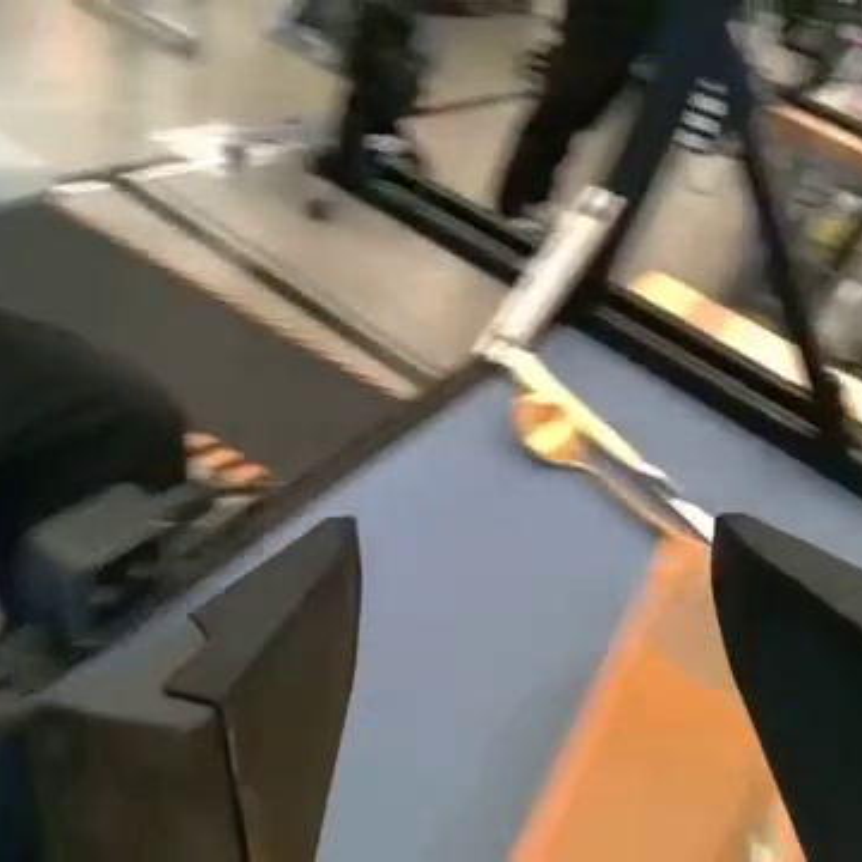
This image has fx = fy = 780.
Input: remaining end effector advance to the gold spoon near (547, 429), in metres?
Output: about 0.354m
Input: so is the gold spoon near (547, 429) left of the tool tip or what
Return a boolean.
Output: false
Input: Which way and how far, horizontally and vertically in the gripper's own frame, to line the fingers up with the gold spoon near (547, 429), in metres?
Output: 0.045m to the right, 0.111m down
